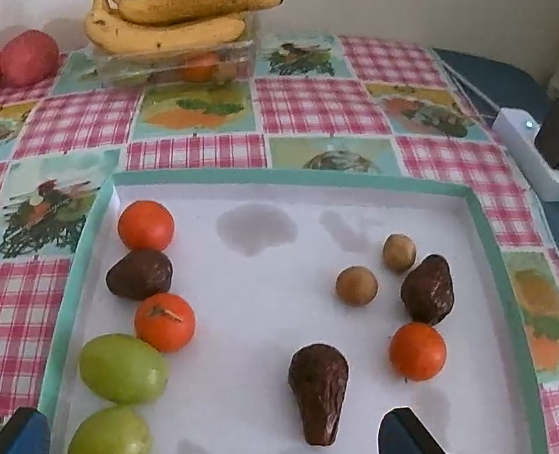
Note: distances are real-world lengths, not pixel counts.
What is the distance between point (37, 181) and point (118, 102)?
0.13m

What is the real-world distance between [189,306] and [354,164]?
0.651ft

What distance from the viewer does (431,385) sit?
0.793ft

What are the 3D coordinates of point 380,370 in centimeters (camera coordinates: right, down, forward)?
(6.4, 8.5, 24.6)

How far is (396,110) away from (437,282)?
0.23m

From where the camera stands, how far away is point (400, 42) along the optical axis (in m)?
0.56

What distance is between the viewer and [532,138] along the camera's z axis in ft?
1.29

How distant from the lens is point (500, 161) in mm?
386

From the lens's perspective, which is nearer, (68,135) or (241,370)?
(241,370)

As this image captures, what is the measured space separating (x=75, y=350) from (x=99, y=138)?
0.22 m

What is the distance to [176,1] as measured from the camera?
0.41 meters

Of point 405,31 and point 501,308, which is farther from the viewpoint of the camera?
point 405,31

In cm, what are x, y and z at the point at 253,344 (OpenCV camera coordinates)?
(-1.5, 7.2, 25.1)

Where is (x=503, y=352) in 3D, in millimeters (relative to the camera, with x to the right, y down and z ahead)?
(158, 79, 256)

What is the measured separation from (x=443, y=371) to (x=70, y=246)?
280 mm

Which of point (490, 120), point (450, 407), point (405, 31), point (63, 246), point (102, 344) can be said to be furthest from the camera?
point (405, 31)

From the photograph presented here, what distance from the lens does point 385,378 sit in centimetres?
24.3

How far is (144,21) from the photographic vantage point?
0.41 metres

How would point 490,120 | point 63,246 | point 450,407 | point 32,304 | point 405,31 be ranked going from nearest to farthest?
1. point 450,407
2. point 32,304
3. point 63,246
4. point 490,120
5. point 405,31

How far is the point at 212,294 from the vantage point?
273mm

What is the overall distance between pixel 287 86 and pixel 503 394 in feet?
1.18

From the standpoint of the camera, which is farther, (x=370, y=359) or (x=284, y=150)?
(x=284, y=150)

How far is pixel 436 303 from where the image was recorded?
248mm
